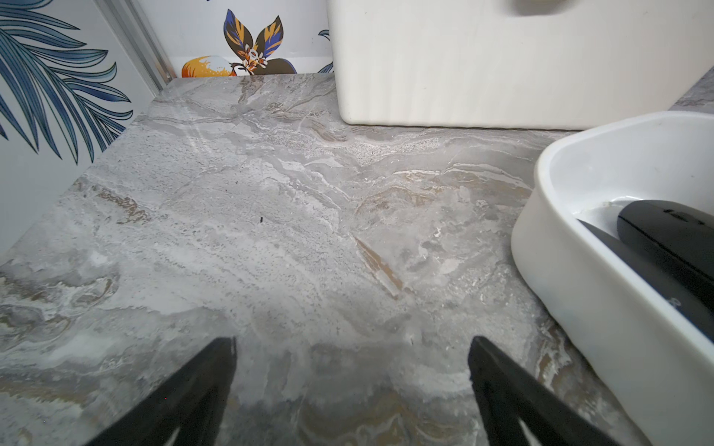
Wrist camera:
The left/right displacement of the white storage box at <645, 157> relative to the tool tip is 196 mm right.
Projected onto the approach axis, the distance from the fingertips to the white storage box at <645, 157> comes to 103 mm.
To point right at the white storage box at <645, 157>, the image-frame shift for the gripper is up.
